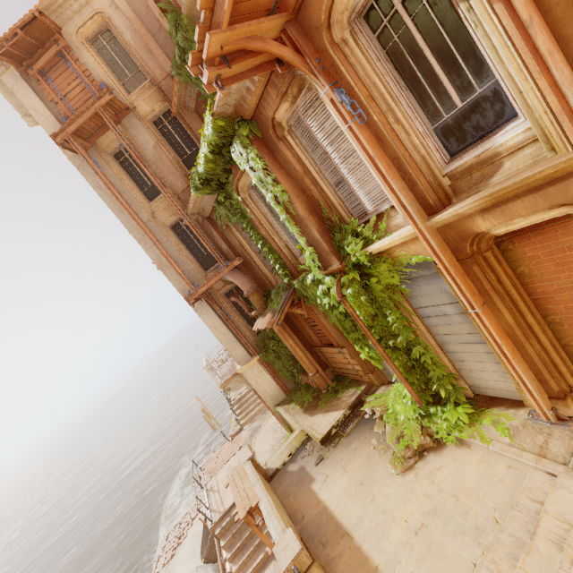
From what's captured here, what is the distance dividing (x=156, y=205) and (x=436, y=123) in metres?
11.6

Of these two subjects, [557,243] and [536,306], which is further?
[536,306]

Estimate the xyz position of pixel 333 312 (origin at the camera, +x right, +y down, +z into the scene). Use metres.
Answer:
(1.37, 0.77, 8.34)

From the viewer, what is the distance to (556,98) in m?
2.94

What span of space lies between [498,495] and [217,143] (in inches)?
367

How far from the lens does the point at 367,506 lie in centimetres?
660

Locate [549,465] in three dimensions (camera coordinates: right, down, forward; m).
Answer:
(4.56, 3.10, 4.98)

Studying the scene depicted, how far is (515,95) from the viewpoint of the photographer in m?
3.43

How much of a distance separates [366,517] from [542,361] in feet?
16.1

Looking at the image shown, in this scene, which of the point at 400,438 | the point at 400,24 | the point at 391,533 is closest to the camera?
the point at 400,24

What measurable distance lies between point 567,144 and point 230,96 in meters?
5.72

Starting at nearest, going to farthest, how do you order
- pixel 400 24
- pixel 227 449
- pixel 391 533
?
pixel 400 24 < pixel 391 533 < pixel 227 449

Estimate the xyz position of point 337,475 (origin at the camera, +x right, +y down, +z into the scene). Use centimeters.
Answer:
(140, 523, 791)

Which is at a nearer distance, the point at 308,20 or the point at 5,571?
the point at 308,20

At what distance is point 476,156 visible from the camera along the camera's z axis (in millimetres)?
4164

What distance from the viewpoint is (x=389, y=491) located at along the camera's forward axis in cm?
654

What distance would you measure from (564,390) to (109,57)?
60.0 ft

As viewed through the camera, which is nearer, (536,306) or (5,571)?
(536,306)

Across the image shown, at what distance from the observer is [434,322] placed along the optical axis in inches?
264

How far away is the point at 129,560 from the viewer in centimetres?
2812

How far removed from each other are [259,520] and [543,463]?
1155cm

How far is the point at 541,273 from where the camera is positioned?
15.3ft

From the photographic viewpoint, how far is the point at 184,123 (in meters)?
12.1
